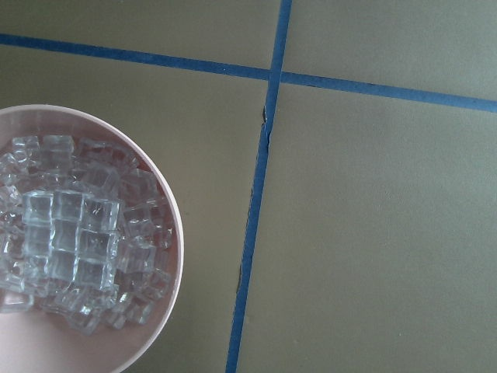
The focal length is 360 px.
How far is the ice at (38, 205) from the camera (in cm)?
28.6
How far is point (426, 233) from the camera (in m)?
0.336
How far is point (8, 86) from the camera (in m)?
0.342
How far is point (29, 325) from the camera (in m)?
0.303
